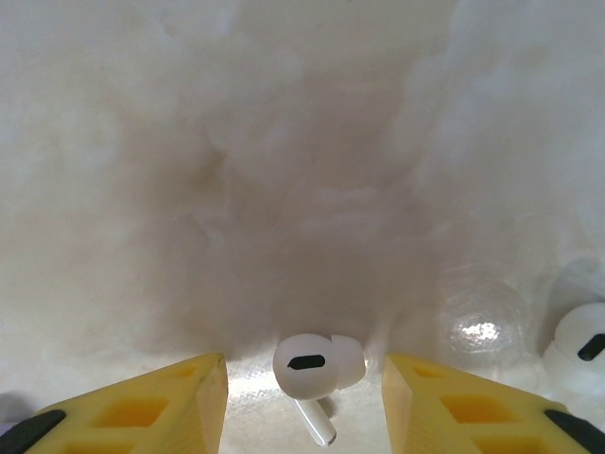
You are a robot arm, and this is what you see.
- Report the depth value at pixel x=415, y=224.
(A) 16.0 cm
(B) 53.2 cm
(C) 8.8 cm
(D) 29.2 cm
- C
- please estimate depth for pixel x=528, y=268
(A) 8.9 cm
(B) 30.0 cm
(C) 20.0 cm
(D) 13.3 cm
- A
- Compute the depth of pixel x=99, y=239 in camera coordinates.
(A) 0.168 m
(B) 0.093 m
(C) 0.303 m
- B
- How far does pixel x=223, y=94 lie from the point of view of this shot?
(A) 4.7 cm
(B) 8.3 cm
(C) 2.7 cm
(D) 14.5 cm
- B
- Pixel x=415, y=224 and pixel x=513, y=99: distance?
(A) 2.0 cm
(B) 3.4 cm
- B
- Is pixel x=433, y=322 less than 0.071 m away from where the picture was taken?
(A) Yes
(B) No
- B
